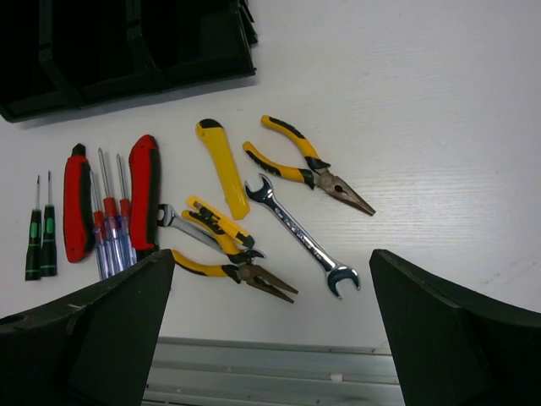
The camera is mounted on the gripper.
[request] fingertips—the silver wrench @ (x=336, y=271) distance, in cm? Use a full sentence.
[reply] The Euclidean distance from the gripper fingertips to the silver wrench @ (x=336, y=271) is 22.0 centimeters.
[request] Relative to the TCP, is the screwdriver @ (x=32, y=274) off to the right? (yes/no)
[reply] No
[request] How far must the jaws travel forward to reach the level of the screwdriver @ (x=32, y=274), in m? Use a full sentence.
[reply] The along-axis distance from the fingertips to the screwdriver @ (x=32, y=274) works out to 0.144 meters.
